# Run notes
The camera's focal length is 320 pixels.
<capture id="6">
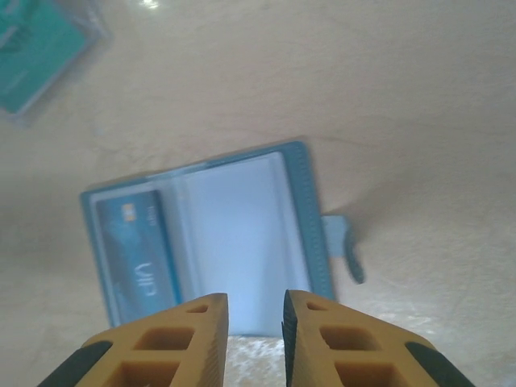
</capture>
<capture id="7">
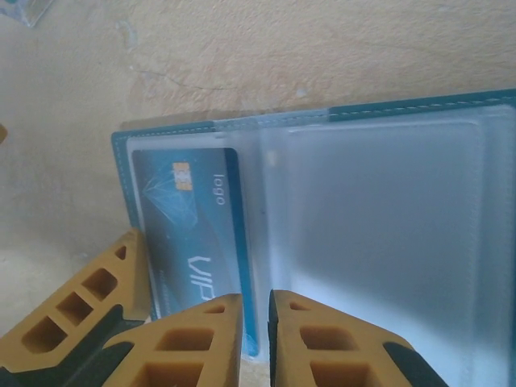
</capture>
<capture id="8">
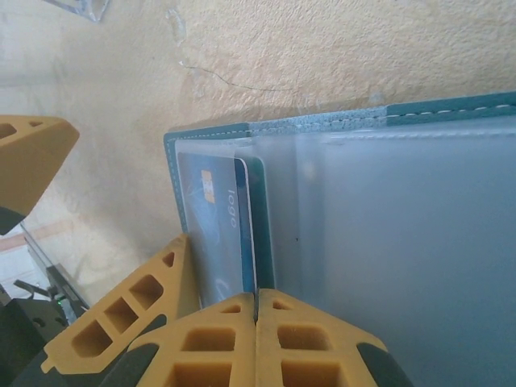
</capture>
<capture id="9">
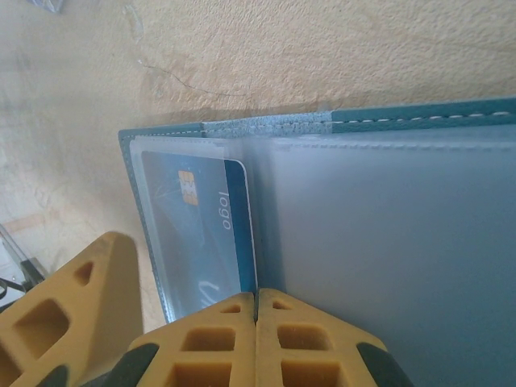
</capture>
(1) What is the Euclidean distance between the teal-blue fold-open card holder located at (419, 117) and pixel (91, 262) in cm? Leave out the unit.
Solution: 8.8
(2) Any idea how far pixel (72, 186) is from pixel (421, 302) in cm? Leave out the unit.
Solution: 22.2
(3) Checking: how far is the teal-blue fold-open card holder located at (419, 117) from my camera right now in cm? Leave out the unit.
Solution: 6.0
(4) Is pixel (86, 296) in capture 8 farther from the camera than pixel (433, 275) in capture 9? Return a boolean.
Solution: True
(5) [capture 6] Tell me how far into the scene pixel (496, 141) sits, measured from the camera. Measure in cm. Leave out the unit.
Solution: 13.7
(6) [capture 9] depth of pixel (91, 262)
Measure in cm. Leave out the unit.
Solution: 8.7
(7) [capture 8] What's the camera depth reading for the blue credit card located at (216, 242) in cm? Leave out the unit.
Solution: 12.3
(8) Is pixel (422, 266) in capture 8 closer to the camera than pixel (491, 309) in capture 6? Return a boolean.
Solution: True
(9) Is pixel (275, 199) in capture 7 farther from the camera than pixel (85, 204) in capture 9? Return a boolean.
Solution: False
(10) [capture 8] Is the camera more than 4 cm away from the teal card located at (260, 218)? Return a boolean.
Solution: True
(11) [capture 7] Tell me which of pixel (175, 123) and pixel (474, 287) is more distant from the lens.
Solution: pixel (175, 123)
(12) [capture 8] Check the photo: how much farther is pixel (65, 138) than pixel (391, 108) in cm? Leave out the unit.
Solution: 10.4
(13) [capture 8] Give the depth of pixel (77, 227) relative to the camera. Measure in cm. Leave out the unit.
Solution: 30.3
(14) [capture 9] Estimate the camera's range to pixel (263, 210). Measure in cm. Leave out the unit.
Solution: 9.1
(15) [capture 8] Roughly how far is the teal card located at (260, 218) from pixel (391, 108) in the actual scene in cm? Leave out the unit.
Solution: 5.1
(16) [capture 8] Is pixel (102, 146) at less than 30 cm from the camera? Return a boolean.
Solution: True
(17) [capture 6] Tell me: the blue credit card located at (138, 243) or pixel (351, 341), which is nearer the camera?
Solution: pixel (351, 341)
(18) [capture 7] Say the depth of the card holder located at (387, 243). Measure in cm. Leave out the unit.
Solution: 9.7
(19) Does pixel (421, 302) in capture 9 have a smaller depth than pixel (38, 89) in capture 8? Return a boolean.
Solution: True
